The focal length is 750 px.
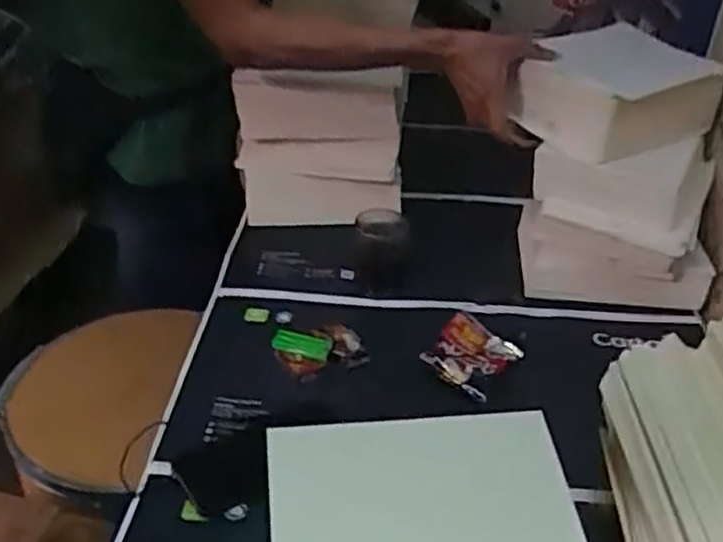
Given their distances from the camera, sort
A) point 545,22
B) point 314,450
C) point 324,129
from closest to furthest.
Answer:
point 314,450
point 324,129
point 545,22

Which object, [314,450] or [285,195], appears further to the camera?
[285,195]

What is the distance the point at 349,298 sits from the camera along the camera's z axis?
0.939m

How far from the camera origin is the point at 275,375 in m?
0.819

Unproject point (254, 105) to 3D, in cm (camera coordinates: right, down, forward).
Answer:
(-14.8, -22.9, 104.7)

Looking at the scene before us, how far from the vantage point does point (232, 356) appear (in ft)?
2.789

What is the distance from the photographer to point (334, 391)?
79.3cm

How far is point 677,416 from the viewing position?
552mm

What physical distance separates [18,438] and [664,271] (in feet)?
2.920

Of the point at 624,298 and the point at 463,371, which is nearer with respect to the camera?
the point at 463,371

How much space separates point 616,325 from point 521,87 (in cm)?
31.9

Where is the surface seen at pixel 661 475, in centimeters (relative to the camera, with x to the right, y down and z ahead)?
(21.4, 14.6, 52.7)

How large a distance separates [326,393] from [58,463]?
1.595 ft

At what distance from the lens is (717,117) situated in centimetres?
91.0

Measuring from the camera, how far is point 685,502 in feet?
1.609

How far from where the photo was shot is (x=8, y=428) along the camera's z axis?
3.534ft

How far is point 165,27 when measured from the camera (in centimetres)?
102.6

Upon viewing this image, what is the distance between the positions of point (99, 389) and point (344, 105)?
22.04 inches

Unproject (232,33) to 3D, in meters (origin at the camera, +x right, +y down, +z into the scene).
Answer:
(-0.168, -0.310, 0.989)

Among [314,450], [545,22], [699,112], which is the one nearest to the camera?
[314,450]

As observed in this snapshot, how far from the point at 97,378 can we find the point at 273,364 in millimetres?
443

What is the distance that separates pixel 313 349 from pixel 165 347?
1.487 feet

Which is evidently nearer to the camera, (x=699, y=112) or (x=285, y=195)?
(x=699, y=112)
